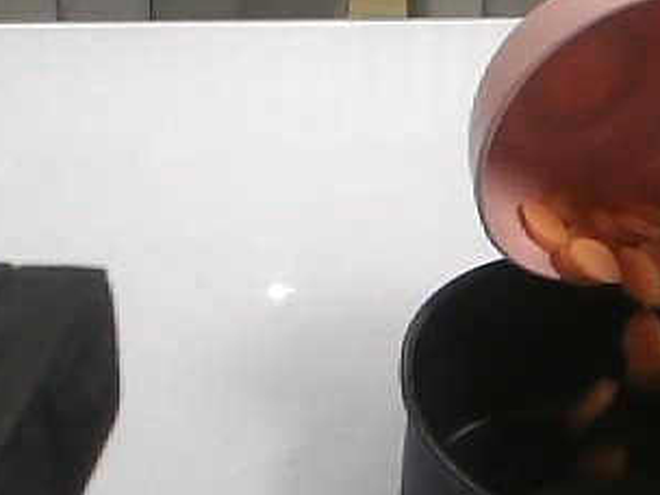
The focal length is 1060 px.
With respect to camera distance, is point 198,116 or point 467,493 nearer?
point 467,493

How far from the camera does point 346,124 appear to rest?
0.76 metres

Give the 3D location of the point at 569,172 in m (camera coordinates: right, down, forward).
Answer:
(0.100, -0.030, 0.437)

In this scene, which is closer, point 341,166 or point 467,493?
point 467,493

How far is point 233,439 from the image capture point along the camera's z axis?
1.631 ft

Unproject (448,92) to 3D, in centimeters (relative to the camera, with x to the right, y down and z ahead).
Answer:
(9.0, -11.8, 80.8)

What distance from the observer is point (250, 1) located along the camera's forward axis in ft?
4.43

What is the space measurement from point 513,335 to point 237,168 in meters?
0.27

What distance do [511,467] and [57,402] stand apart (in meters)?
0.41

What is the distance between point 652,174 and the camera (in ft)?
1.43

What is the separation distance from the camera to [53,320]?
0.321 ft

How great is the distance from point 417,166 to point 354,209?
0.07 m

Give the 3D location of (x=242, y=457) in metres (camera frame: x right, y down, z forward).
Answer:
(-0.037, 0.090, 0.489)

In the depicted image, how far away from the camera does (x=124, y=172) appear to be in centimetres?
69.0

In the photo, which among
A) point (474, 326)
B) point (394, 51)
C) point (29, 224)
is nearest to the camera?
point (474, 326)

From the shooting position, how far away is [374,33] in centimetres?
89.8

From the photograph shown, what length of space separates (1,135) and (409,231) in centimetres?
28.0

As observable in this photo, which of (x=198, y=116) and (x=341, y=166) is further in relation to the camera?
(x=198, y=116)

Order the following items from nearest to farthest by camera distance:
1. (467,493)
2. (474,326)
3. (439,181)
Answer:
(467,493), (474,326), (439,181)

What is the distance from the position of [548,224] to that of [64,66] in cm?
50.4

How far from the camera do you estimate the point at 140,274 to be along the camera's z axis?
599 mm

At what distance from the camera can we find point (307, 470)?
1.580 ft
